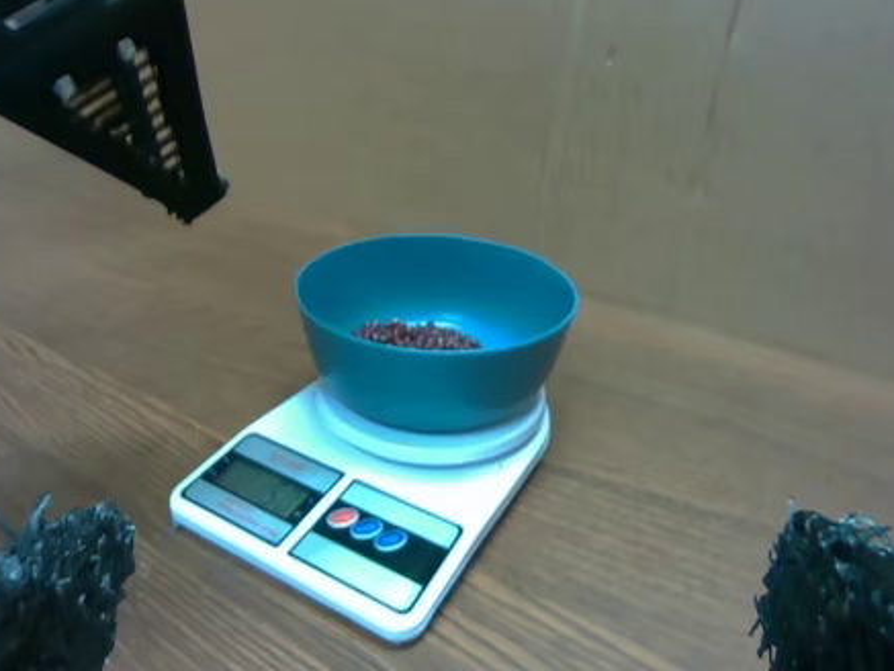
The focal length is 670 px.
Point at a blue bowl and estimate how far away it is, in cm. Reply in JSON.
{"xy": [477, 285], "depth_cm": 47.2}
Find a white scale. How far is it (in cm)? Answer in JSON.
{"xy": [350, 504], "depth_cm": 34.1}
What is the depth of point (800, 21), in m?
0.51
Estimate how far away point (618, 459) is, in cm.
42.4
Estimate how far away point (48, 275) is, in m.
0.62
